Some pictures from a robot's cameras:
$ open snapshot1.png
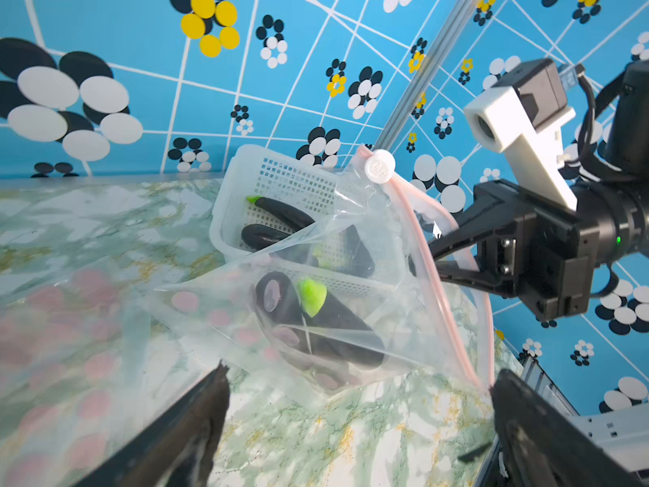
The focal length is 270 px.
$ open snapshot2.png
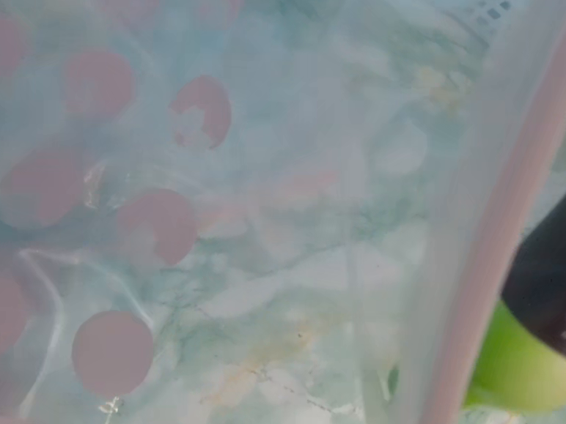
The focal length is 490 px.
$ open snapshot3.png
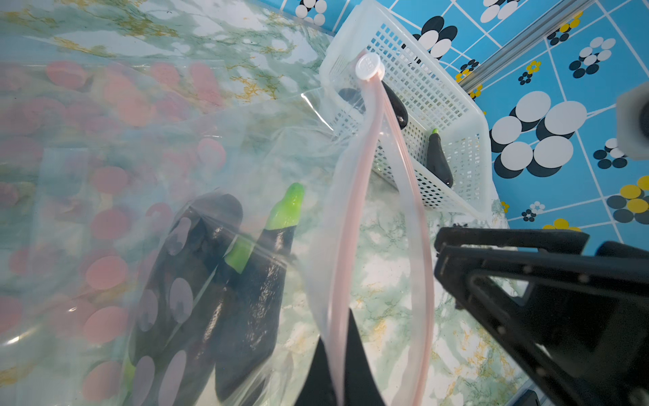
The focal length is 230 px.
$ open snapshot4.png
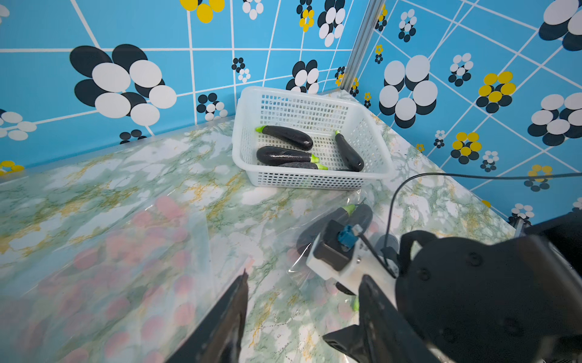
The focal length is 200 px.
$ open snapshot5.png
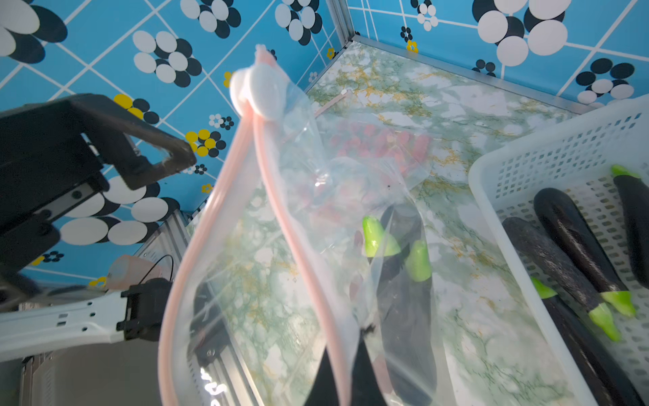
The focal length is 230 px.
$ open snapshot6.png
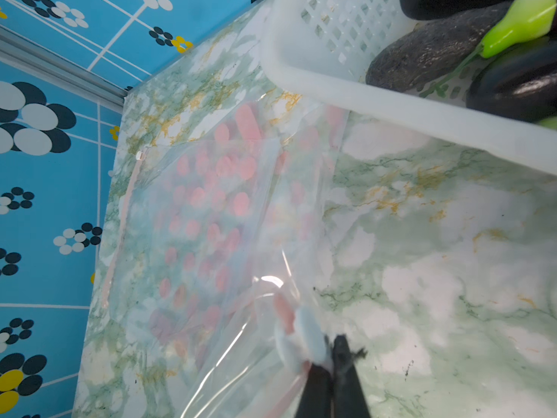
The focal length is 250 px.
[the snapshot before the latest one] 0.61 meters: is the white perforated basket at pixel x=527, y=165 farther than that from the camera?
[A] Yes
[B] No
B
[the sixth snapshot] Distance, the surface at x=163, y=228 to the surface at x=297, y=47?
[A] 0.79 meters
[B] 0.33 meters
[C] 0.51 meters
B
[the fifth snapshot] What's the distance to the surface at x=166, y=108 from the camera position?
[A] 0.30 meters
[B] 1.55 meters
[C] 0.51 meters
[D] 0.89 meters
C
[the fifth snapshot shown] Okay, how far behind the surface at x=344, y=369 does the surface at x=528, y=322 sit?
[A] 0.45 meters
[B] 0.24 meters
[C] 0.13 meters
B
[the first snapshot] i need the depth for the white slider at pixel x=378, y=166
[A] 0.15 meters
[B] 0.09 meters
A
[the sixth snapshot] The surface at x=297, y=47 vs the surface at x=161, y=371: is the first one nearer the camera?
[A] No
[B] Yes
B
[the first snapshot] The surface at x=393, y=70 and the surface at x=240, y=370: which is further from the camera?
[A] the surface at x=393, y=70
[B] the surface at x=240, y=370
A
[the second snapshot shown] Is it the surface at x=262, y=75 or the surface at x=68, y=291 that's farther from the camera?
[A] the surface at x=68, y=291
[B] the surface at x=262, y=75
B
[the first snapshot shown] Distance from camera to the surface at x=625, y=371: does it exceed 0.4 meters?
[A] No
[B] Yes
B
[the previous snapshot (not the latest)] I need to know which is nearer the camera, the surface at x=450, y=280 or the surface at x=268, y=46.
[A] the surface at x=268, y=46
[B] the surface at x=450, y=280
B
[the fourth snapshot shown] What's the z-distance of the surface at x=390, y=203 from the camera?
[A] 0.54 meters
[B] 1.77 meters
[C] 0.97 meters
A
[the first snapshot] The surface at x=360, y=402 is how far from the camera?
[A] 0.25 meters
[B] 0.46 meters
B
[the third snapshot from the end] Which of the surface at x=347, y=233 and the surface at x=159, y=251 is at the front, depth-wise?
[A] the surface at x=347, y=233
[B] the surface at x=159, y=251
A
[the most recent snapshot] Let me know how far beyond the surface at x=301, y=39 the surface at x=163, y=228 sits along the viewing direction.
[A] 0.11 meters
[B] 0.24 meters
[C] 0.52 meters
B
